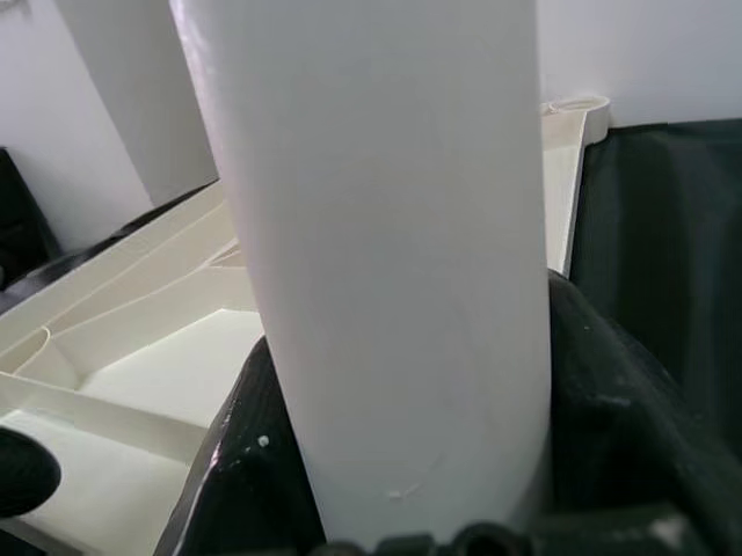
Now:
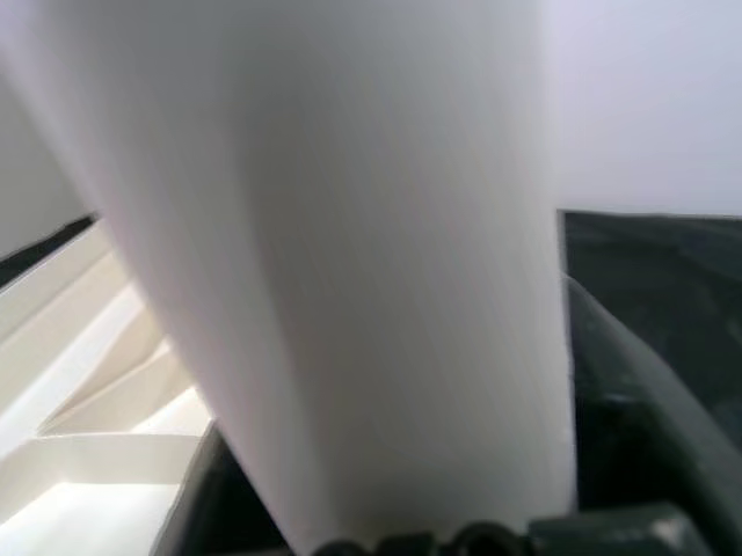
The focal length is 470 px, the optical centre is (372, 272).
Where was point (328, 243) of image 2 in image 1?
out of view
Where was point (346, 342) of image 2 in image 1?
out of view
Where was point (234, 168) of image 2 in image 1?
out of view
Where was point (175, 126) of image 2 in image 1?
out of view
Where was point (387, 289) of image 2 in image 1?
out of view
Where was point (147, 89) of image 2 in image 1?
out of view
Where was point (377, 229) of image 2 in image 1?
out of view
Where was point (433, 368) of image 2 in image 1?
out of view
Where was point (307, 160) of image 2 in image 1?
out of view
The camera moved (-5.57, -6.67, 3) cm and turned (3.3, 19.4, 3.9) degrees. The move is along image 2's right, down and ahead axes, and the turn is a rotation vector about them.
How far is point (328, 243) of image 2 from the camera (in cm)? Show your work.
Match in image 1: out of view, so can't triangulate
Depth by eye ≈ 5.1 cm
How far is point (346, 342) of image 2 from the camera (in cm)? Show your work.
Match in image 1: out of view, so can't triangulate
Depth by eye ≈ 5.6 cm
